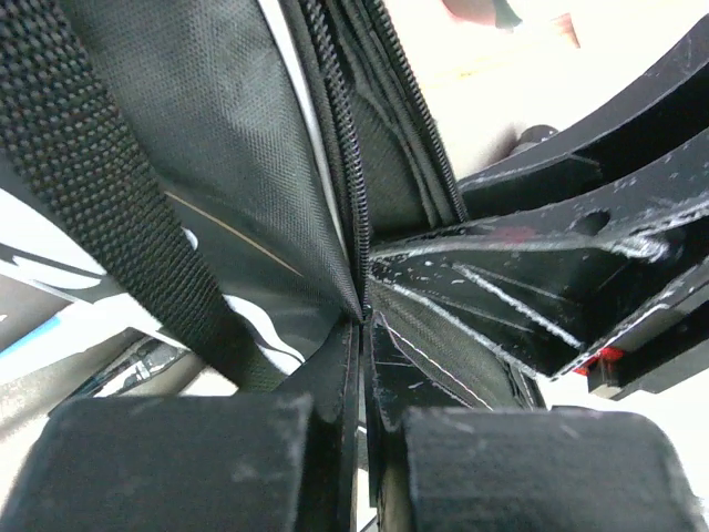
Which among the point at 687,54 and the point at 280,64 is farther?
the point at 687,54

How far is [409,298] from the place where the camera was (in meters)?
0.155

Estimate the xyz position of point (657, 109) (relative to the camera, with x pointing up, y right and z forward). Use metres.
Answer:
(0.043, 0.082, 0.118)

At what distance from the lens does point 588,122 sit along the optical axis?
13.5 cm

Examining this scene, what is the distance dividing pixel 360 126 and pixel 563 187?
71 millimetres

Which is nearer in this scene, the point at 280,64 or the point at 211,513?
the point at 211,513

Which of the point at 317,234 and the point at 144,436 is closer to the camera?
the point at 144,436

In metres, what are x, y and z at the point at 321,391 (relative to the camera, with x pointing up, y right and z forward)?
(-0.023, -0.007, 0.081)

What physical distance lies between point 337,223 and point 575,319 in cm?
8.3

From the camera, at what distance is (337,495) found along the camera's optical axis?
0.063m

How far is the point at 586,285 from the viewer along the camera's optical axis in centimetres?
13.3

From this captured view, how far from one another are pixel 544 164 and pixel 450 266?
4.4 centimetres

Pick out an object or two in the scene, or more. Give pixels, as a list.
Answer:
- fabric (244, 133)

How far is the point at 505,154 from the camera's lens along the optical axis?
24.89 inches

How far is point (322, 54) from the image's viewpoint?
95 millimetres

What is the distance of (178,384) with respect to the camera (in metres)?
0.280

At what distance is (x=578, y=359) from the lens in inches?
5.32

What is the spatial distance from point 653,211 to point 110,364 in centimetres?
26.2
